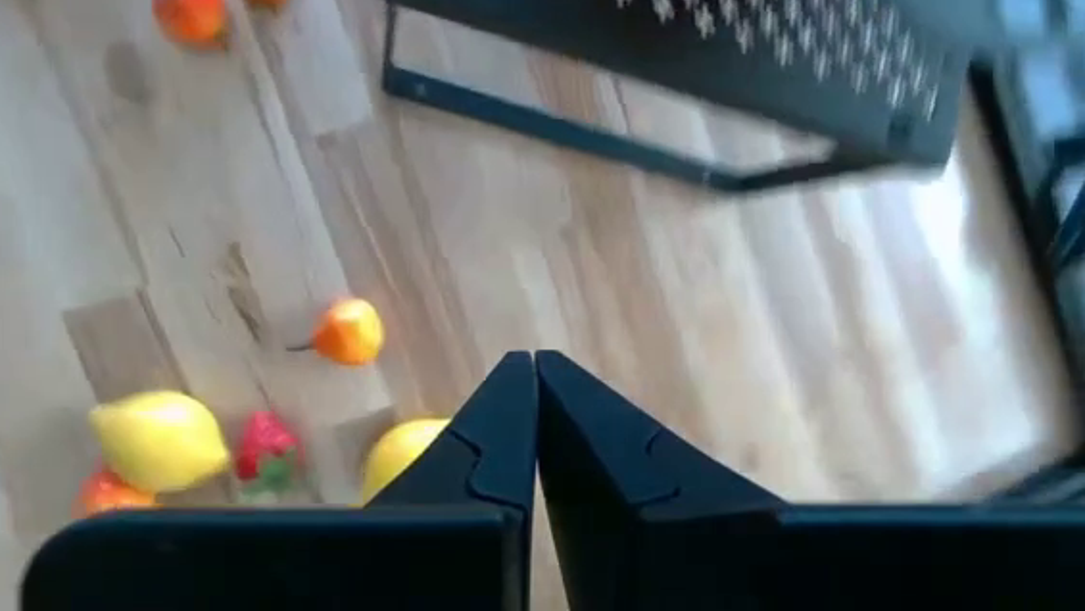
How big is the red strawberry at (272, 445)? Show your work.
Physical size ≈ 3.4 cm
Endpoints: (258, 489), (281, 420)
Size in the image = √((281 - 258)² + (489 - 420)²) = 73 px
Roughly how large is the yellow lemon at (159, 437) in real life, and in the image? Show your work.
Physical size ≈ 4.7 cm
Endpoints: (143, 392), (178, 489)
Size in the image = √((178 - 143)² + (489 - 392)²) = 103 px
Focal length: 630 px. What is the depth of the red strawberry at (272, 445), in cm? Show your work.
Depth = focal length · physical size / size in the image = 630 · 3.4 / 73 = 29.3 cm
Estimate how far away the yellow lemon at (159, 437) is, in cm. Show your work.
Depth = focal length · physical size / size in the image = 630 · 4.7 / 103 = 28.7 cm
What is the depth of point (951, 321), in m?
0.393
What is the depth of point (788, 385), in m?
0.371
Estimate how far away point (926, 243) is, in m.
0.390
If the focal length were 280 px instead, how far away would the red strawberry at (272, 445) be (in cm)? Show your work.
Depth = focal length · physical size / size in the image = 280 · 3.4 / 73 = 13.0 cm
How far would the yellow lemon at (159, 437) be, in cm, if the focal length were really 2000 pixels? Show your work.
Depth = focal length · physical size / size in the image = 2000 · 4.7 / 103 = 91.3 cm
